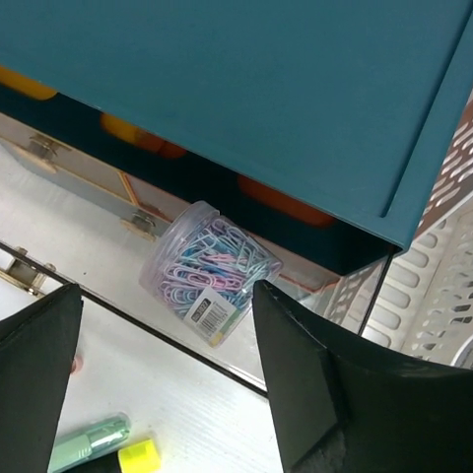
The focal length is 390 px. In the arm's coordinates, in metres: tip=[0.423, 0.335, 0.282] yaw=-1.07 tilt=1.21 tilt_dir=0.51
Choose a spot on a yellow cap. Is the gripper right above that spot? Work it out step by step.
Yellow cap: at (140, 457)
Spot straight below the gripper: (189, 342)
Gap right in the picture ≈ -0.046 m
Gap up in the picture ≈ -0.100 m
Picture right, in the arm's axes = (cos(yaw), sin(yaw)) = (cos(-1.07), sin(-1.07)) = (0.480, -0.877)
Picture up, in the arm's axes = (-sin(yaw), cos(yaw)) = (0.877, 0.480)
Move = gap right × picture right + gap up × picture up = -0.046 × (0.480, -0.877) + (-0.100) × (0.877, 0.480) = (-0.110, -0.008) m
Target = tip + move = (0.423, 0.335) + (-0.110, -0.008) = (0.313, 0.327) m
Length of the move = √((-0.110)² + (-0.008)²) = 0.110 m
Lined up (within 0.02 m)? 0.110 ≥ 0.02, so no
